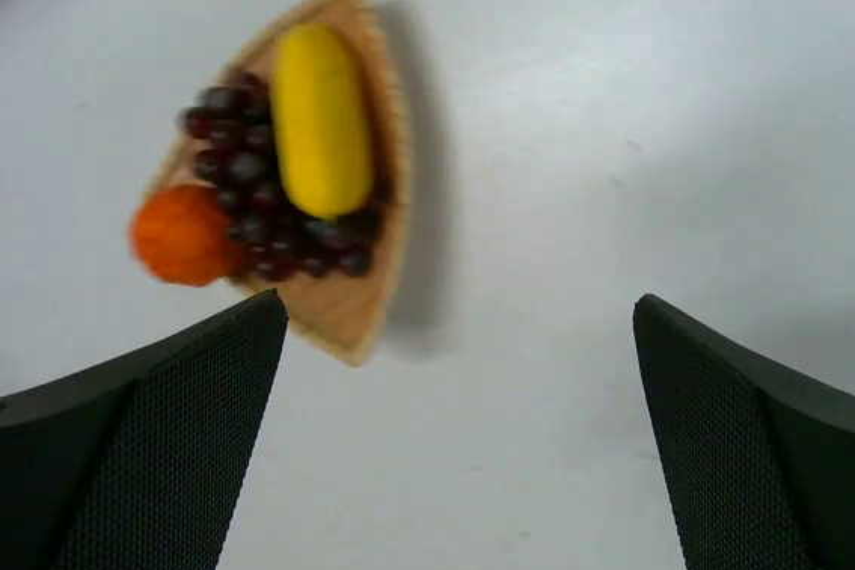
How far does the woven fruit bowl seen at column 337, row 309 sit to either side of the jaws in centimeters?
8.6 centimetres to the left
Tell me how far the end effector's fingertips are from the orange ball seen at column 178, row 239. In centimeters, please.
27.4 centimetres
How far past the fingertips, in the pointing direction, is the woven fruit bowl seen at column 337, row 309 in centimeters?
11.6 centimetres
